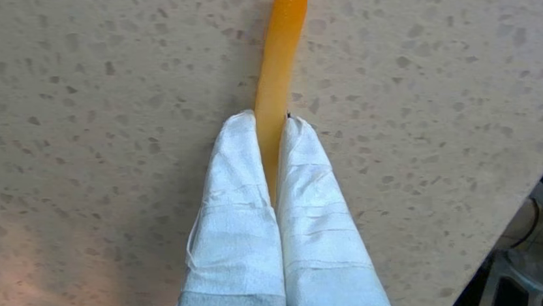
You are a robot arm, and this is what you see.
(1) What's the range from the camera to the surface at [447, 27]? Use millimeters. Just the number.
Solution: 103
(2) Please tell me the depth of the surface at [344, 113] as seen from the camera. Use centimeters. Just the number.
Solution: 11
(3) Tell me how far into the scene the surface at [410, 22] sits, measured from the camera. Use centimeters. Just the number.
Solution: 10
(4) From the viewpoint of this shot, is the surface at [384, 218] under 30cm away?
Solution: Yes
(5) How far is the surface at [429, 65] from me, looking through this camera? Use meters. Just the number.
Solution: 0.11
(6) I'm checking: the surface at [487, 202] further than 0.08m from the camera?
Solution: Yes
